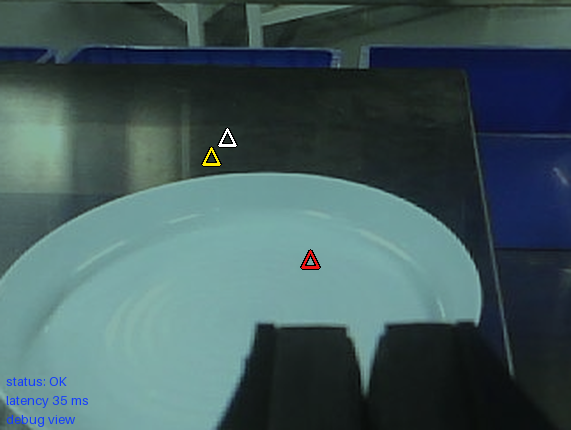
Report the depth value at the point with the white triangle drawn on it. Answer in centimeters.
50.1 centimeters

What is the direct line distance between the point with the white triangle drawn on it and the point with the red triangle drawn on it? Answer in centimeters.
14.2 centimeters

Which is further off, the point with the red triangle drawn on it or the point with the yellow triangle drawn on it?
the point with the yellow triangle drawn on it

